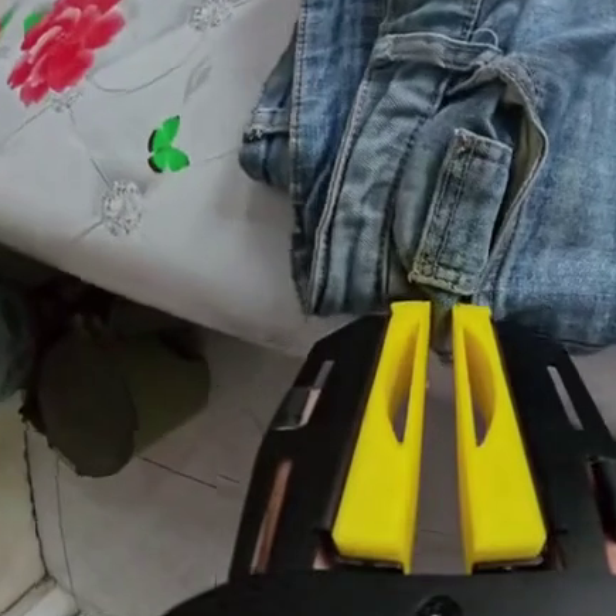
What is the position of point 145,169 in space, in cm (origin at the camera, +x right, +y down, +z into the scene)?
(-10.8, -8.4, 24.5)

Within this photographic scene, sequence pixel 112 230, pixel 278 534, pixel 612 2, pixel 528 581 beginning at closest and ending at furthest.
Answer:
pixel 528 581
pixel 278 534
pixel 612 2
pixel 112 230

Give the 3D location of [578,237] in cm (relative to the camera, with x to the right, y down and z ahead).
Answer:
(12.7, -3.5, 15.8)

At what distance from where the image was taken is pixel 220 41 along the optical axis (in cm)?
24.0

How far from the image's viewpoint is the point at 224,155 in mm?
231

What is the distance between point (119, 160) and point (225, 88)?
0.083 metres

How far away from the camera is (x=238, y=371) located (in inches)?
45.16

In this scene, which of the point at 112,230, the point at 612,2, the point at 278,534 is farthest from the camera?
the point at 112,230

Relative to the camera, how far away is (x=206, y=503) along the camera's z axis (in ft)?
3.828

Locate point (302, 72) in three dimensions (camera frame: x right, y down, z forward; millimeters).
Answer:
(-10, -115, 182)

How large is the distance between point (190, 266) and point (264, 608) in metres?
0.209

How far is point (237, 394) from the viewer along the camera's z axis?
3.766 ft

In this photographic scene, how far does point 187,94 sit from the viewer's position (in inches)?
9.50

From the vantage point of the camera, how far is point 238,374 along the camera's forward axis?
3.763 feet

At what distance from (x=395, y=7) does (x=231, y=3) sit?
5.49 inches

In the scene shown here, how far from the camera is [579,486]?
57 mm

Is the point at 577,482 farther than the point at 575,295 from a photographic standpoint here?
No

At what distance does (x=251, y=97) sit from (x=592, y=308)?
0.747 feet

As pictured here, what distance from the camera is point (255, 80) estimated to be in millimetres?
231

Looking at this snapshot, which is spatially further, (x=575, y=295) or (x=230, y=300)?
(x=230, y=300)

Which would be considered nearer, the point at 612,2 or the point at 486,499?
the point at 486,499

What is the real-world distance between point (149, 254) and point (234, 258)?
0.060 meters

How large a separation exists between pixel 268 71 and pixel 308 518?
24.6cm
